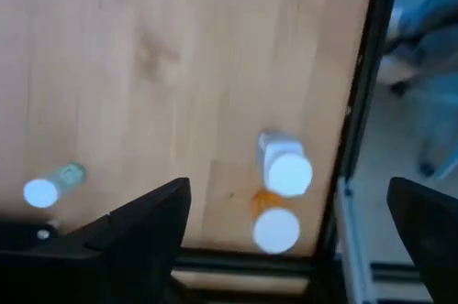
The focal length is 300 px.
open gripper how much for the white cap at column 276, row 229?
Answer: 46mm.
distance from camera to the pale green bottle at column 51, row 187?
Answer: 254mm.
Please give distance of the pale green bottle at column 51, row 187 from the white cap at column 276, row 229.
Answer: 204mm.
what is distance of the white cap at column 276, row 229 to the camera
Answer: 285mm.
